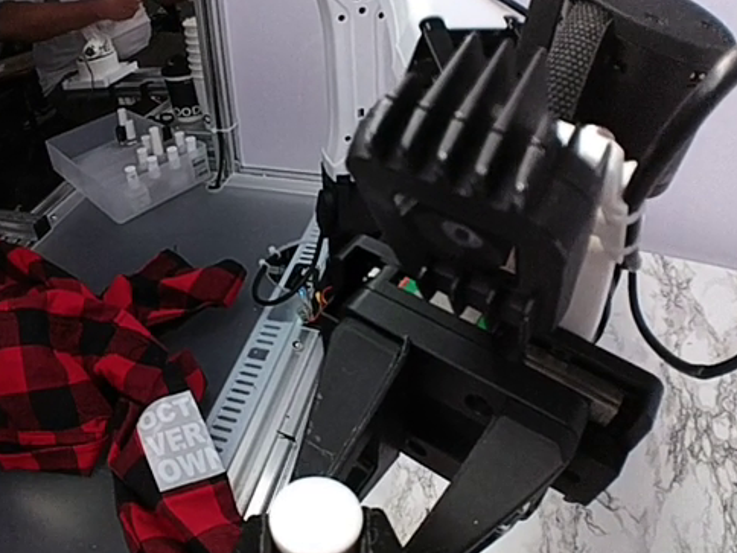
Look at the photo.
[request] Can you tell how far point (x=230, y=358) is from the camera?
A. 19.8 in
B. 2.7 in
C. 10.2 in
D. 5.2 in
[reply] A.
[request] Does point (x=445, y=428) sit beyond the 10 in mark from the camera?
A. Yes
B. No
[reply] B.
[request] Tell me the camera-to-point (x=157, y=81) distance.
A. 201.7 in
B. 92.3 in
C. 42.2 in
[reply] C.
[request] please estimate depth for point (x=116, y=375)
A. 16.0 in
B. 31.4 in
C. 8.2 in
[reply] A.
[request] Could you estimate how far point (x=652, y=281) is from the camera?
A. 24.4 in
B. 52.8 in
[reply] A.
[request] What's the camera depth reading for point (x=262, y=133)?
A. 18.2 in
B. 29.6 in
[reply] B.
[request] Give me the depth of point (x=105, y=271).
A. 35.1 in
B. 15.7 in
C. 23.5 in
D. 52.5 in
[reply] C.
